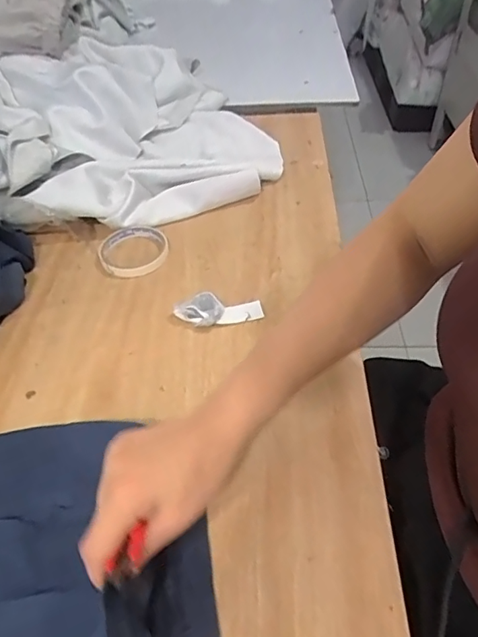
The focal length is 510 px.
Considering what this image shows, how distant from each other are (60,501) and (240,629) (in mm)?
172

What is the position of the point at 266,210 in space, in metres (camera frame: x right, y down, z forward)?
(0.039, -0.150, 0.706)

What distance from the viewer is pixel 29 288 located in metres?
0.629

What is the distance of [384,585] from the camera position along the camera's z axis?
1.242 ft

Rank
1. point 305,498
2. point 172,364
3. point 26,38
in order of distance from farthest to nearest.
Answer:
point 26,38
point 172,364
point 305,498

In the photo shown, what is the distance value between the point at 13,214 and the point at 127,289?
0.550ft

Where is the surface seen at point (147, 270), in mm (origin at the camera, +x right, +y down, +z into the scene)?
(-114, -60, 635)

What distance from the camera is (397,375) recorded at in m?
0.558

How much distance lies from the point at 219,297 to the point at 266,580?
1.026 ft

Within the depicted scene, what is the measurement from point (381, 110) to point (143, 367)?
2465 millimetres

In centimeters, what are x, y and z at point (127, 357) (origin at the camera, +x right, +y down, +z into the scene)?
(-12.0, 4.2, 54.6)

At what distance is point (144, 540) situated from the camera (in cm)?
31.5

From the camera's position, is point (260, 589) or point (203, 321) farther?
point (203, 321)

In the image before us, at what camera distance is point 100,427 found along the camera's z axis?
0.448 m

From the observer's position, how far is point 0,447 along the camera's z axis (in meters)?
0.458

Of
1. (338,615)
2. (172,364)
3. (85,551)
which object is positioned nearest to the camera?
(85,551)

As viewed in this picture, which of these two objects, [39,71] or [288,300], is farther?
[39,71]

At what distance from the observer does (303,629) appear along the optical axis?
0.361m

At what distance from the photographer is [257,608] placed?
37.0cm

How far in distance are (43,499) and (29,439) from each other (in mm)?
63

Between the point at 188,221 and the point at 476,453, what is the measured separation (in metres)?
0.511

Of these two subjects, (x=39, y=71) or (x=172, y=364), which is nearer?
(x=172, y=364)

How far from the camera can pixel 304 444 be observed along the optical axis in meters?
0.462
